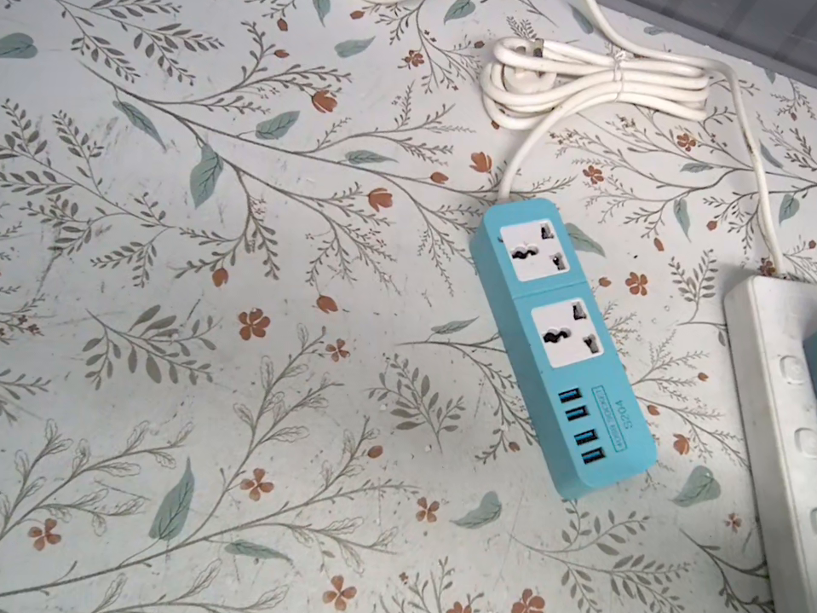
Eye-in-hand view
The maximum extent of the shorter blue power strip at pixel (565, 350) is roughly 6.3 inches.
The breadth of the shorter blue power strip at pixel (565, 350) is about 2.2 inches.
The white power strip at pixel (786, 455) lies at roughly 12.7 inches from the camera.
